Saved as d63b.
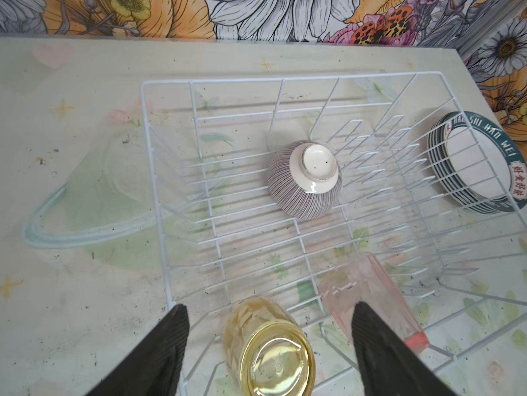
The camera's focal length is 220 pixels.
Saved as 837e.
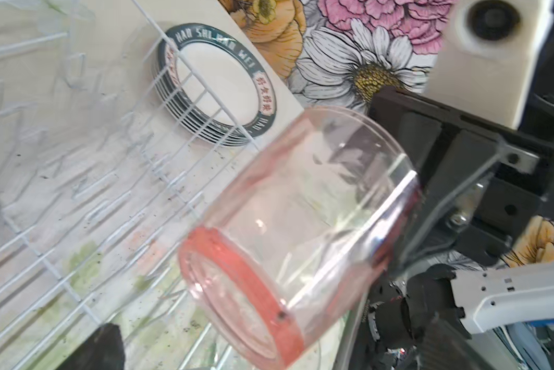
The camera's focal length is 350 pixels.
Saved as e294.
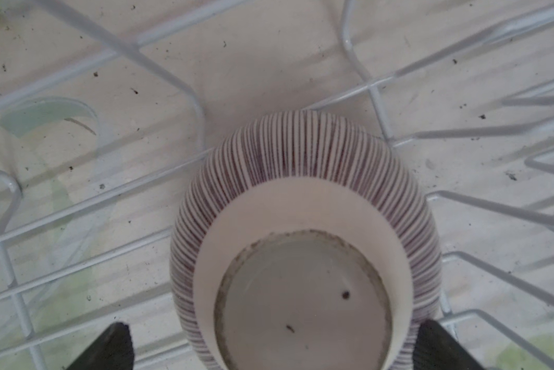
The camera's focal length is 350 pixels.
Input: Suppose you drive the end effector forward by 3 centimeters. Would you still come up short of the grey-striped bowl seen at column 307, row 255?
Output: nope
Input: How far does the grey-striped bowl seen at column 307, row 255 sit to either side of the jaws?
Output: right: 1.0 centimeters
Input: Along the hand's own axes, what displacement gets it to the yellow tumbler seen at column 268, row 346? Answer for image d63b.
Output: left: 0.1 centimeters, down: 9.6 centimeters, forward: 4.6 centimeters
